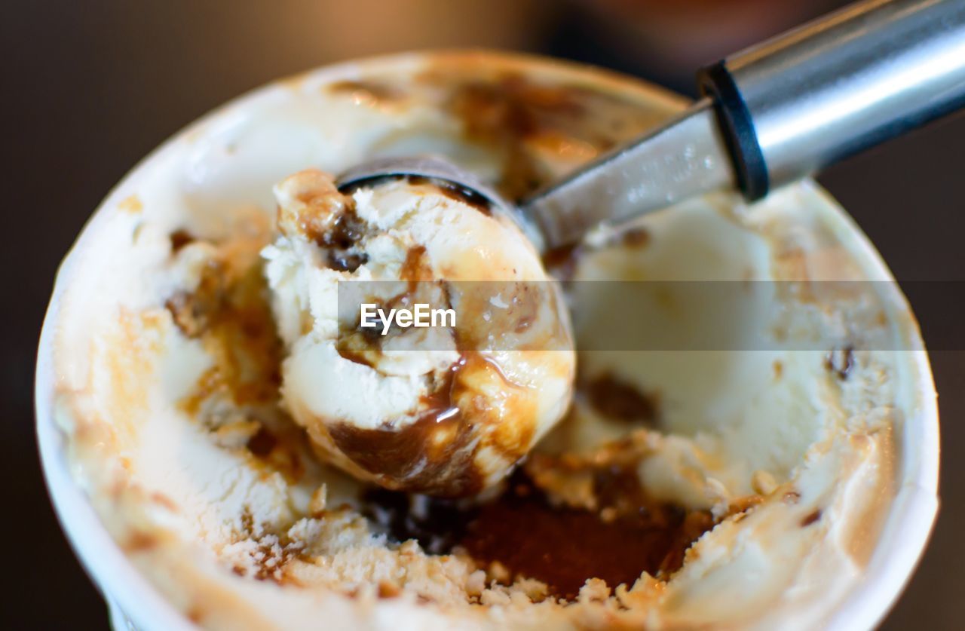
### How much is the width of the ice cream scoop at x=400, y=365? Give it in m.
0.05 m

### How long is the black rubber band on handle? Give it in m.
0.02 m

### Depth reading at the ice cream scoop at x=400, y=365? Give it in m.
0.14 m

